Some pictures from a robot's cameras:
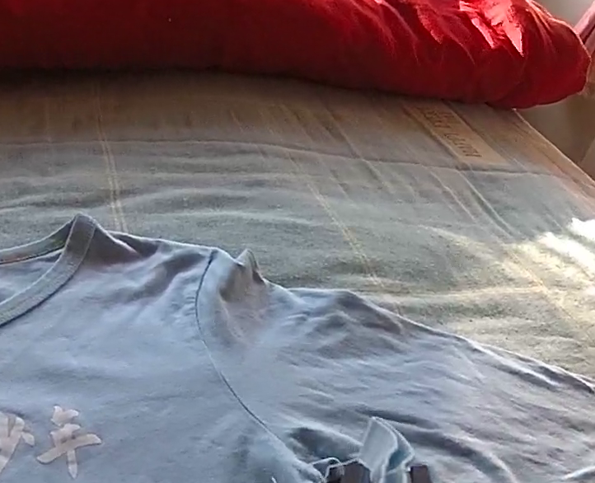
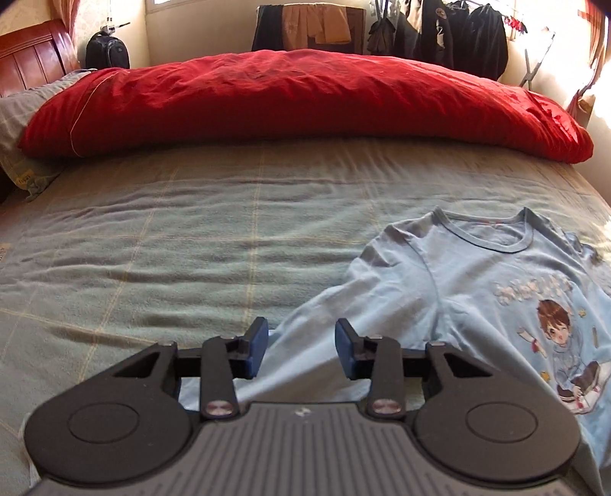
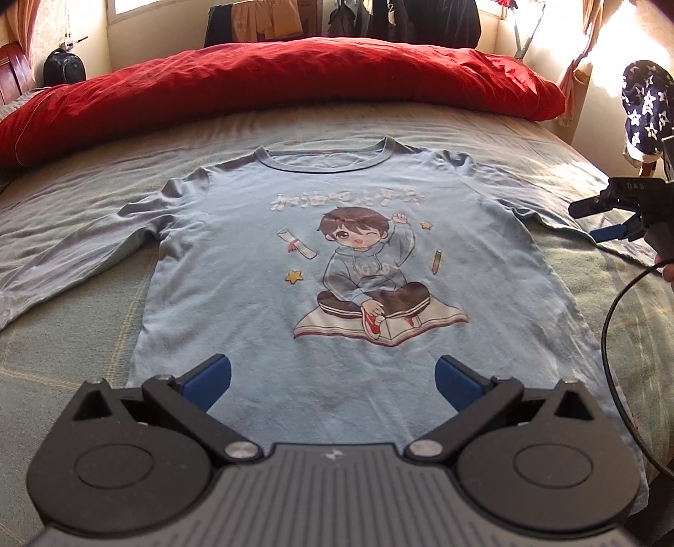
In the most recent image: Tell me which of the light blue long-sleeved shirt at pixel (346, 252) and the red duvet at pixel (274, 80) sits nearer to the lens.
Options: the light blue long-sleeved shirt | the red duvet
the light blue long-sleeved shirt
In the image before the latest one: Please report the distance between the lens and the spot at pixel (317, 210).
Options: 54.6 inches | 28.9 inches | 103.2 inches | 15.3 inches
15.3 inches
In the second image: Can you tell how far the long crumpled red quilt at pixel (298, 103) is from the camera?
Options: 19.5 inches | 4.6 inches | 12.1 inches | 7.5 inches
19.5 inches
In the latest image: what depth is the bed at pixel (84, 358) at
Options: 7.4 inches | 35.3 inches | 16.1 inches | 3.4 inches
7.4 inches
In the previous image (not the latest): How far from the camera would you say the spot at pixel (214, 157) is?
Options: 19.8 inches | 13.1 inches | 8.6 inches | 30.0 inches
19.8 inches
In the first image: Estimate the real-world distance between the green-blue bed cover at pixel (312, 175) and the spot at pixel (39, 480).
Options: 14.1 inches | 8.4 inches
14.1 inches
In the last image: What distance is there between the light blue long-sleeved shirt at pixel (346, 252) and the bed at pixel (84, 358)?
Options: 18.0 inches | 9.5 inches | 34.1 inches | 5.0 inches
9.5 inches
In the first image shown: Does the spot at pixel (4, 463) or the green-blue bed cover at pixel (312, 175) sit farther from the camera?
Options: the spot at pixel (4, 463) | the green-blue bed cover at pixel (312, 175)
the green-blue bed cover at pixel (312, 175)
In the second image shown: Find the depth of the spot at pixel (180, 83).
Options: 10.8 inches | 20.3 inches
20.3 inches
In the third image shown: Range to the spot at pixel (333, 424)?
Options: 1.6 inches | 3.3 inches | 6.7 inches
6.7 inches
